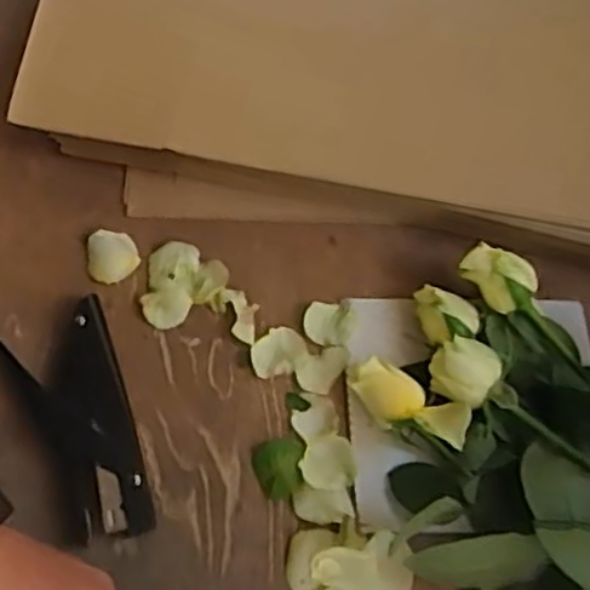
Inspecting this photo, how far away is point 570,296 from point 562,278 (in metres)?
0.015

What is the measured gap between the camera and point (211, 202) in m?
0.588

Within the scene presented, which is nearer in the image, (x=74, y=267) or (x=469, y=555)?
(x=469, y=555)

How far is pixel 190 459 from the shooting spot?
0.529 metres

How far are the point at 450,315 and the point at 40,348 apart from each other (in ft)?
0.902

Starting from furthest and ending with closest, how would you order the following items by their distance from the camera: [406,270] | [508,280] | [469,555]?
[406,270]
[508,280]
[469,555]

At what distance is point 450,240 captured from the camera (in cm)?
60.8

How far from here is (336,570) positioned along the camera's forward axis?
0.513 meters

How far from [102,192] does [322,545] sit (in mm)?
284

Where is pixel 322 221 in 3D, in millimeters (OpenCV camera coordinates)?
(19, -55, 597)

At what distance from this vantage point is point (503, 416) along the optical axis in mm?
544

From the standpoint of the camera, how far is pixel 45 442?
51.5 centimetres

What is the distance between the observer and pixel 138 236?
57.2cm

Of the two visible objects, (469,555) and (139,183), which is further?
(139,183)

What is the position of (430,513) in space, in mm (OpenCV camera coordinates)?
(78, 126, 499)

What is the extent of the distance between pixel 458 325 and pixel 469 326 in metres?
0.011

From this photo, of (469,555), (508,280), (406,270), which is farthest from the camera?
(406,270)

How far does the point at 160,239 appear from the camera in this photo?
1.884ft

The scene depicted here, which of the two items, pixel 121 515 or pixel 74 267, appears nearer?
pixel 121 515

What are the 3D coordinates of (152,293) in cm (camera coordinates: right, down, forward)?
(-10.0, -0.1, 55.7)

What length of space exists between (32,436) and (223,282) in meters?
0.163

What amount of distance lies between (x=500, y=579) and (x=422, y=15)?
40.1 cm

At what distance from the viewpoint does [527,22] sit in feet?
2.049
